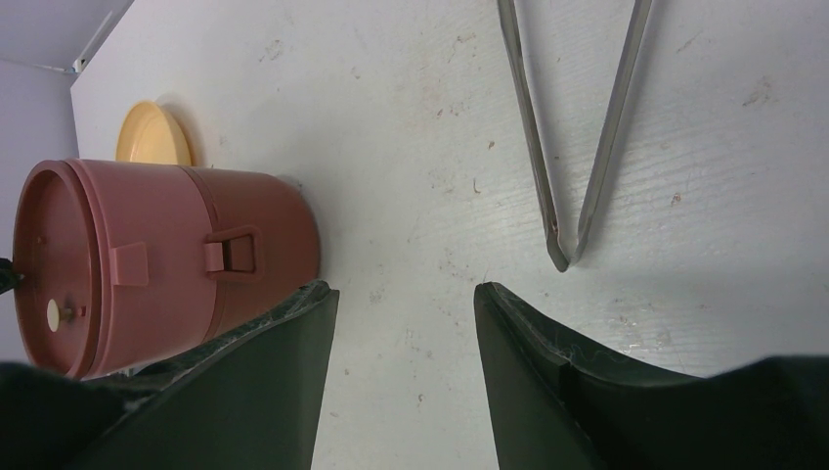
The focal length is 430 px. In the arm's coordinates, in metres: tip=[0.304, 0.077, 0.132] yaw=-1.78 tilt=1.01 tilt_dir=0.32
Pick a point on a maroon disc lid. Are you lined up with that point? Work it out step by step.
Maroon disc lid: pixel (56, 242)
Spot straight below the gripper: (540, 257)
Error right in the picture ≈ -0.288 m
Error up in the picture ≈ 0.005 m
Picture right, in the arm's axes = (cos(yaw), sin(yaw)) = (cos(-1.78), sin(-1.78)) = (-0.208, -0.978)
Picture up, in the arm's axes = (-sin(yaw), cos(yaw)) = (0.978, -0.208)
Move = error right × picture right + error up × picture up = -0.288 × (-0.208, -0.978) + 0.005 × (0.978, -0.208) = (0.065, 0.281) m
Target = tip + move = (0.304, 0.077) + (0.065, 0.281) = (0.369, 0.358) m
Length of the move = √(0.065² + 0.281²) = 0.288 m
Lined up (within 0.02 m)? 0.288 ≥ 0.02, so no
